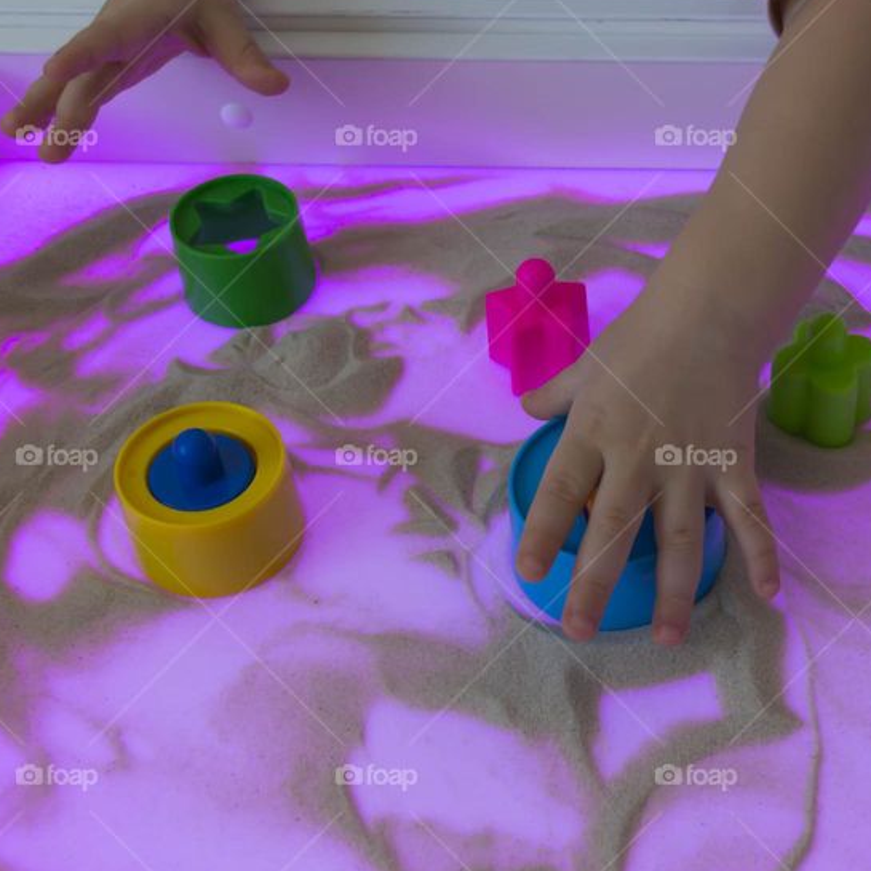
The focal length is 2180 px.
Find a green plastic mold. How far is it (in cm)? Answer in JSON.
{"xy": [242, 251], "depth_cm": 76.9}
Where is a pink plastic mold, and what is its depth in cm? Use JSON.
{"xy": [536, 325], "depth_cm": 73.7}
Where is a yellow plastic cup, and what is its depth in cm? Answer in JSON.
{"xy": [222, 528], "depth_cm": 67.7}
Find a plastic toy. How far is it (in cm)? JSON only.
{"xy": [563, 566], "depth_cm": 67.3}
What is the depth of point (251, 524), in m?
0.68
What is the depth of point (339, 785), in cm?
65.7
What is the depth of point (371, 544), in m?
0.71
